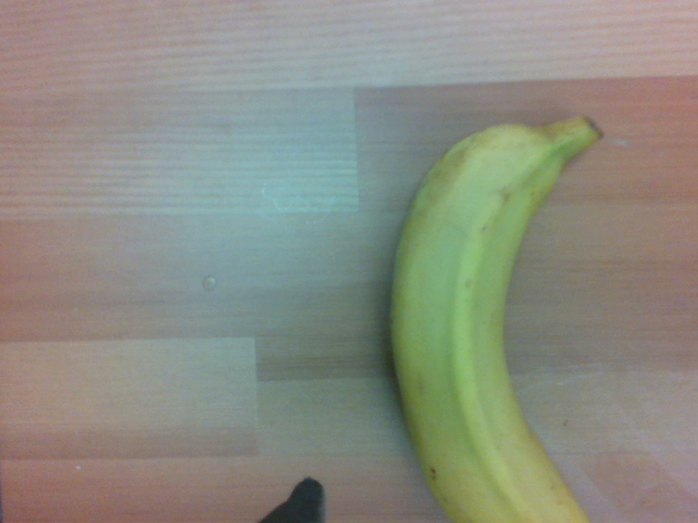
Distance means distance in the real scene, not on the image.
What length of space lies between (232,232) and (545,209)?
0.109m

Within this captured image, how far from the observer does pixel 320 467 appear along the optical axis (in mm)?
237

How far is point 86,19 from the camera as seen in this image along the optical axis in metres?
0.231

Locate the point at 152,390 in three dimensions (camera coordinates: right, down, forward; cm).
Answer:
(-7.0, 4.6, 23.7)

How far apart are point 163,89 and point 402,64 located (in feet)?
0.275

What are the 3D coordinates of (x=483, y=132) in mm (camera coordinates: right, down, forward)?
(43, -42, 212)

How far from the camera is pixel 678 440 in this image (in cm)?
23.3

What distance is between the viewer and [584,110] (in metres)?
0.227

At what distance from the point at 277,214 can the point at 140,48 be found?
0.244 ft

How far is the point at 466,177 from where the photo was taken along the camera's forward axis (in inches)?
7.99

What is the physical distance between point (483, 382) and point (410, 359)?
0.91 inches

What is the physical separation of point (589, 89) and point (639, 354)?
9.3 cm

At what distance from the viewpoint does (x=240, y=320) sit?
23.5 cm

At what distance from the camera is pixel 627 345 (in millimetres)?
231

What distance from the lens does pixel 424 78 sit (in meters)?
0.229

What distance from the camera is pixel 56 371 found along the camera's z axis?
0.781 ft

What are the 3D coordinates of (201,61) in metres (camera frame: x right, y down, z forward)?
(-0.051, -0.070, 0.231)

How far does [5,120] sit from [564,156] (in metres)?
0.191
